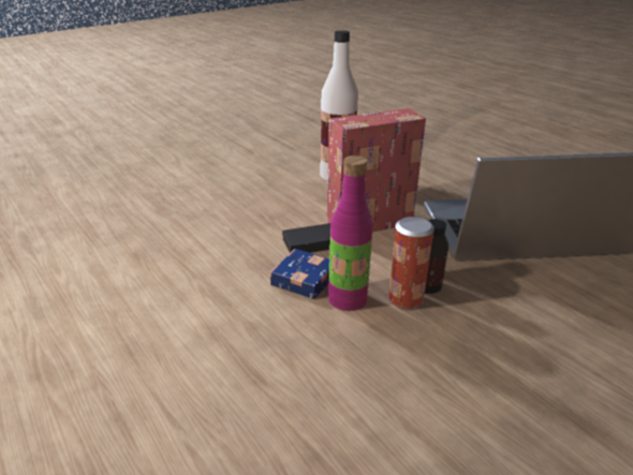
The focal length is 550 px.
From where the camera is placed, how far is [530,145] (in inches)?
55.84

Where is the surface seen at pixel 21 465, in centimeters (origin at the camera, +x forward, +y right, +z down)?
(58.8, -33.0, 25.5)

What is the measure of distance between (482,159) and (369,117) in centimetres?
22.1

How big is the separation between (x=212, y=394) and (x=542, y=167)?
1.901 feet

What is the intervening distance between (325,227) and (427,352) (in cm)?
33.5

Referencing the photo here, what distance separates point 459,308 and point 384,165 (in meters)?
0.285

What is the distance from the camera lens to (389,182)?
100.2 centimetres

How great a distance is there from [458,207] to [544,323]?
0.343 m

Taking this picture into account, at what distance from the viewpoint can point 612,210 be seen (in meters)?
0.918

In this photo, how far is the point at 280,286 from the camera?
2.896 ft

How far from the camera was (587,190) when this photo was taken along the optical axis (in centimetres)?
88.7

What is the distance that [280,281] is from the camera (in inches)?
34.54

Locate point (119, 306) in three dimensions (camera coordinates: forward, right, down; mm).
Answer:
(840, -306, 106)

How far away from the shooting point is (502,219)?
35.76 inches

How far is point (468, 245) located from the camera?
3.074ft

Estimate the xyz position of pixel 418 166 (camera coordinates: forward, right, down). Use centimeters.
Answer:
(100.8, 18.2, -12.5)

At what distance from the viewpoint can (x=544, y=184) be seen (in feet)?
2.863

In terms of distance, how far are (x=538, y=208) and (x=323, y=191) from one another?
0.446 m
